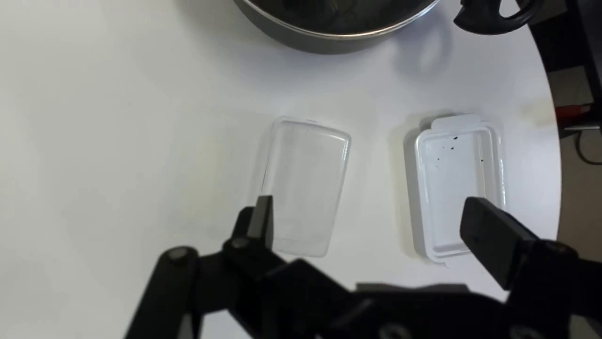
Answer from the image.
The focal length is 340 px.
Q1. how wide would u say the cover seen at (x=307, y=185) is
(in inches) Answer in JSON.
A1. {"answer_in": 3.8}

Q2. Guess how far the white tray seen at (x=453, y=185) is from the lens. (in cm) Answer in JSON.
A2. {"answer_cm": 42.3}

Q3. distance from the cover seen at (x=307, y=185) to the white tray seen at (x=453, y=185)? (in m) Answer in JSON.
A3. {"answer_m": 0.179}

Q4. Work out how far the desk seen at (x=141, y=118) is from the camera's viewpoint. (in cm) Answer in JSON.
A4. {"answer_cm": 40.2}

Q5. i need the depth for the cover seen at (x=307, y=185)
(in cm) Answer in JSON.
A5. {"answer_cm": 41.7}

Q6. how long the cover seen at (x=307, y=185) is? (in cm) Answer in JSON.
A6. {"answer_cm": 16.3}

